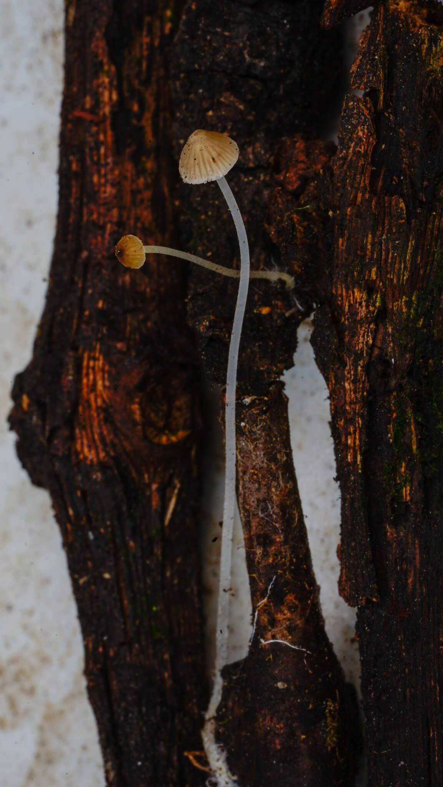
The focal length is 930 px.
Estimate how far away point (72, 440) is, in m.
0.147
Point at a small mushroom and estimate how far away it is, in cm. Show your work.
Pixel: (139, 254)
Endpoints: (115, 248), (293, 281)
Apparent span = √((293 - 115)² + (281 - 248)²) = 181 px
Physical span ≈ 2.4 cm
Depth = focal length · physical span / apparent span = 930 · 2.4 / 181 = 12.3 cm
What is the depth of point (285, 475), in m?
0.141
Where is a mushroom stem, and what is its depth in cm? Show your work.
Pixel: (220, 268)
Endpoints: (144, 247), (293, 282)
Apparent span = √((293 - 144)² + (282 - 247)²) = 153 px
Physical span ≈ 2.2 cm
Depth = focal length · physical span / apparent span = 930 · 2.2 / 153 = 13.4 cm
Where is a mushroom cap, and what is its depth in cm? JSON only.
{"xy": [207, 156], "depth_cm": 11.4}
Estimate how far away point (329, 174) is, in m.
0.127
